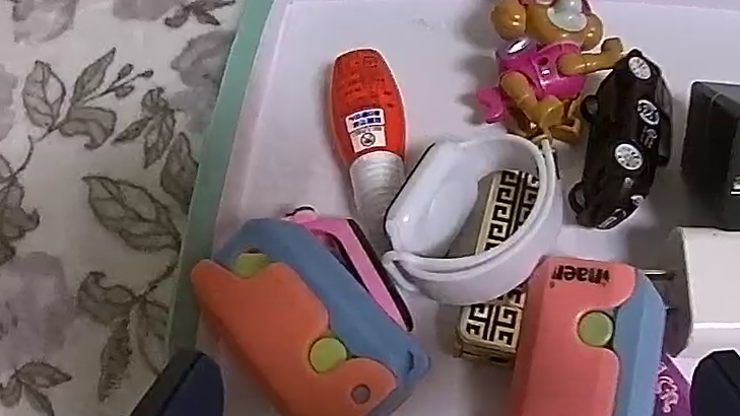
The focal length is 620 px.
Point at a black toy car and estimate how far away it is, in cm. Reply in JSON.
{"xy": [625, 139], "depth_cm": 20.7}
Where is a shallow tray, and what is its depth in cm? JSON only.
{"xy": [227, 98], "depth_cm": 22.6}
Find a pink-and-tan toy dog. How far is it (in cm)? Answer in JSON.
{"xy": [542, 58], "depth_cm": 23.6}
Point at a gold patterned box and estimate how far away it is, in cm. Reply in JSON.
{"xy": [501, 291], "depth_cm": 18.7}
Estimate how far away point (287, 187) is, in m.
0.233
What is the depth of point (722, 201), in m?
0.190
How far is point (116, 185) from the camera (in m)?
0.236
